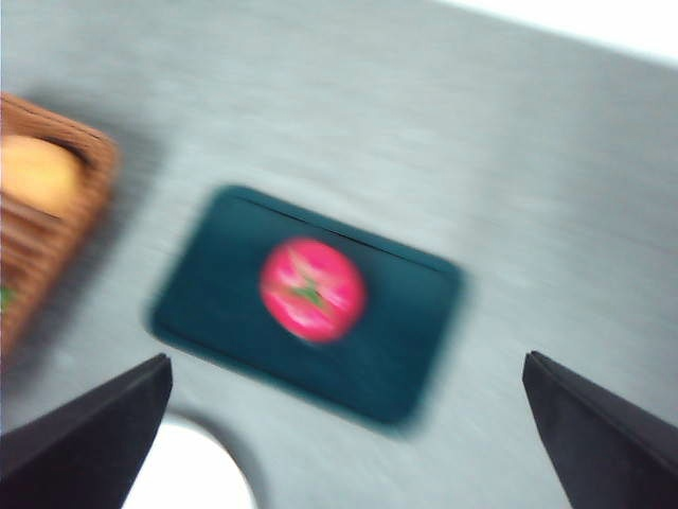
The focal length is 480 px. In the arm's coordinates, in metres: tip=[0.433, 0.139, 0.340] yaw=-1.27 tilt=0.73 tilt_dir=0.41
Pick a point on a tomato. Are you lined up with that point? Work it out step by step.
Tomato: pixel (313, 290)
Where the gripper would land if lowered vertically: (379, 413)
Offset right in the image ≈ -0.048 m
Offset up in the image ≈ 0.087 m
Image right, in the arm's axes = (cos(yaw), sin(yaw)) = (cos(-1.27), sin(-1.27)) = (0.296, -0.955)
Image up, in the arm's axes = (-sin(yaw), cos(yaw)) = (0.955, 0.296)
Move = offset right * image right + offset up * image up = -0.048 * (0.296, -0.955) + 0.087 * (0.955, 0.296) = (0.069, 0.072) m
Goal = tip + move = (0.433, 0.139) + (0.069, 0.072) = (0.502, 0.211) m
Distance to move = sqrt(0.069^2 + 0.072^2) = 0.100 m
Lined up (within 0.02 m)? 0.100 >= 0.02, so no
